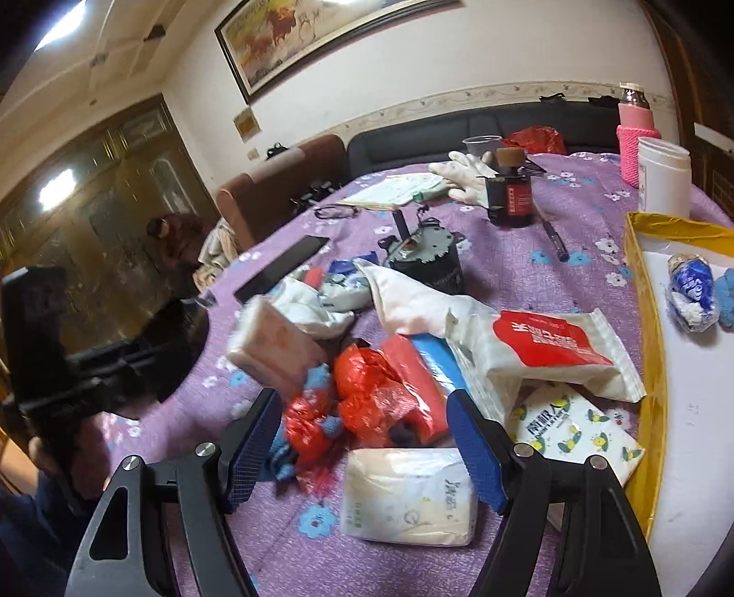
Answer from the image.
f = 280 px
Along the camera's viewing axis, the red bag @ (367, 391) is 15.0 cm out.
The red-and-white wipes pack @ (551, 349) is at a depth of 10.9 cm.
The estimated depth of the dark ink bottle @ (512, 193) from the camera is 25.9 cm.
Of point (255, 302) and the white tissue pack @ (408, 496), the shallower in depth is the white tissue pack @ (408, 496).
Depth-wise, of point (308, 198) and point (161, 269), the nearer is point (308, 198).
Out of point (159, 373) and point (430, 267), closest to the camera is point (159, 373).
